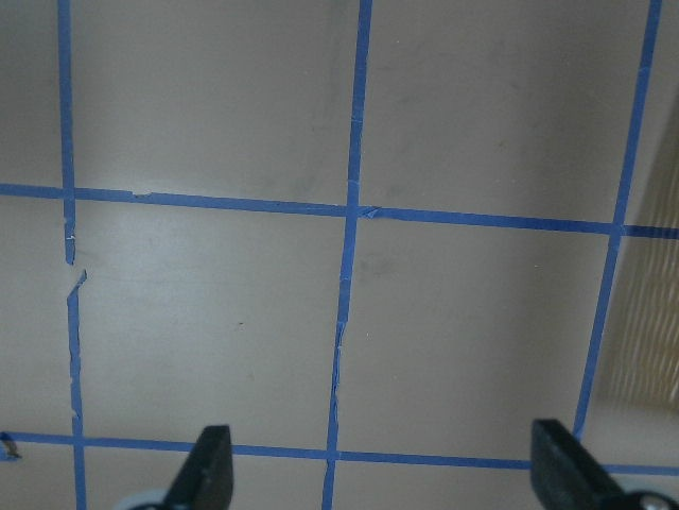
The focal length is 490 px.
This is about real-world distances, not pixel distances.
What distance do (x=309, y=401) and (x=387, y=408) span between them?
76 millimetres

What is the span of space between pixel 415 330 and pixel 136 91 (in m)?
0.320

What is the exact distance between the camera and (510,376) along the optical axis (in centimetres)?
46.8

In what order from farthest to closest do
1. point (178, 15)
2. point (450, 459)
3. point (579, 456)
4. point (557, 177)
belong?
point (450, 459) > point (557, 177) > point (178, 15) > point (579, 456)

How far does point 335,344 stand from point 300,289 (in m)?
0.062

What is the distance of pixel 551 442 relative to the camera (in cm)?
13.1

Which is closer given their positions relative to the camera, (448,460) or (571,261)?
(571,261)

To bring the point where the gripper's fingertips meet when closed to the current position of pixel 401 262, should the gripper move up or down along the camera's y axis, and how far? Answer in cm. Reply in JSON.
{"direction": "up", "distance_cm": 5.0}

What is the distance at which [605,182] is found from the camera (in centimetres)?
43.1

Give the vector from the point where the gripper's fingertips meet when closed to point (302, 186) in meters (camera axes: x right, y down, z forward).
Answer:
(-0.048, -0.117, 0.267)

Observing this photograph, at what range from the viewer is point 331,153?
1.382 feet

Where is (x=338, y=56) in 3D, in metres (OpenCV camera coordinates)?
(-0.006, -0.161, 0.405)

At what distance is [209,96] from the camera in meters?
0.410

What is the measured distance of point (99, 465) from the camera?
48.1cm

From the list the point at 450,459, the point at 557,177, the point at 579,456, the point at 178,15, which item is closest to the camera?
the point at 579,456

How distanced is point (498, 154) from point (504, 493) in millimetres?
338

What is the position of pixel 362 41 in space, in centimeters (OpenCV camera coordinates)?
(1.3, -17.2, 40.3)

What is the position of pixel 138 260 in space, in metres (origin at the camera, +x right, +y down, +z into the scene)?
(-0.185, 0.008, 0.438)

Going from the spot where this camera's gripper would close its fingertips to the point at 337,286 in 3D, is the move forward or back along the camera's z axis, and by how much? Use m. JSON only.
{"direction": "forward", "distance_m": 0.287}

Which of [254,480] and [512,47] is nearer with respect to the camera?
[512,47]

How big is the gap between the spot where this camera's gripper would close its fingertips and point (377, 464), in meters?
0.360

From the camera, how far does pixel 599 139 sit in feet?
1.388

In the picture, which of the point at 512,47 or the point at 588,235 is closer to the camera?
the point at 512,47

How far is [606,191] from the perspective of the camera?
433mm

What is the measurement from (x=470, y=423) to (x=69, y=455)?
394 mm

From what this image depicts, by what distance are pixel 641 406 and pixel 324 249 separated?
0.347 metres

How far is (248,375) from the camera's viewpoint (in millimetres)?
463
